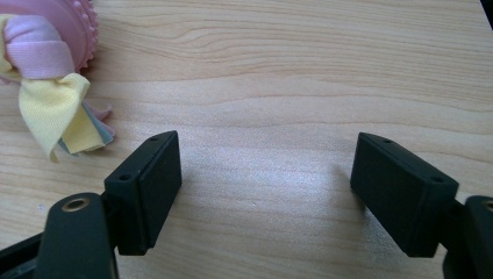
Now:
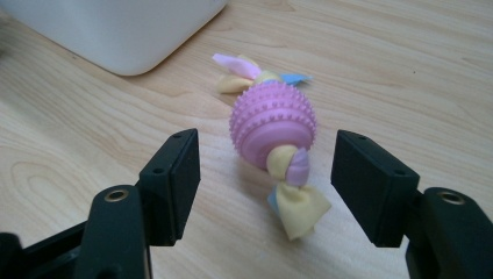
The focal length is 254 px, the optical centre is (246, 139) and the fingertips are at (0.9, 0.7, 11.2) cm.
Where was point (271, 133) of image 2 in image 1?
out of view
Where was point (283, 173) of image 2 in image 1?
[7, 61]
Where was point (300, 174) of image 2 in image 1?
[36, 55]
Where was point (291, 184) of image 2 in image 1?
[33, 77]
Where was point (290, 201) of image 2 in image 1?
[44, 105]
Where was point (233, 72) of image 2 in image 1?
out of view
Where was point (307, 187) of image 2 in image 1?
[70, 80]
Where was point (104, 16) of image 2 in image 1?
out of view
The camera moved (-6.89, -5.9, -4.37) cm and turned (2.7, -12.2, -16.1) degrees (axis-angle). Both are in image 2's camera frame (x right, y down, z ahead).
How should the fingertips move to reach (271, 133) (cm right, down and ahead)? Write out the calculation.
Match in image 1: out of view, so can't triangulate
Depth by eye ≈ 14.3 cm
Right of the camera = (x − centre x) × depth / focal length = (271 − 246) × 14.3 / 254 = 1.4 cm
Down from the camera = (y − centre y) × depth / focal length = (133 − 139) × 14.3 / 254 = -0.3 cm
Offset = (right, down, depth) − fingertips = (1.4, -0.3, 14.3) − (0.9, 0.7, 11.2) = (0.5, -1.0, 3.1) cm
Is that point where the fingertips would close? no
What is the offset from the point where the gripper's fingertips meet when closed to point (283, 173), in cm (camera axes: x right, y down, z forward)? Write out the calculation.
Match in image 1: (7, 61)
Lens distortion: small
Corrected for the turn = (7, 61) rotated by (-2.7, 12.2, 16.1) degrees = (118, 37)
Shift in x = 118 − 283 = -165 px
Pixels from centre = 118 − 246 = -128 px
Depth = (focal length × move right − pixels from centre × move ahead) / shift = (254 × (-6.89) − (-128) × (-4.37)) / (-165) = (-1750.06 − 559.36) / (-165) = -2309.42 / (-165) = 14.0 cm
Right of the camera = (x − centre x) × depth / focal length = (283 − 246) × 14.0 / 254 = 2.0 cm
Down from the camera = (y − centre y) × depth / focal length = (173 − 139) × 14.0 / 254 = 1.9 cm
Offset = (right, down, depth) − fingertips = (2.0, 1.9, 14.0) − (0.9, 0.7, 11.2) = (1.1, 1.2, 2.8) cm
Is that point where the fingertips would close? no
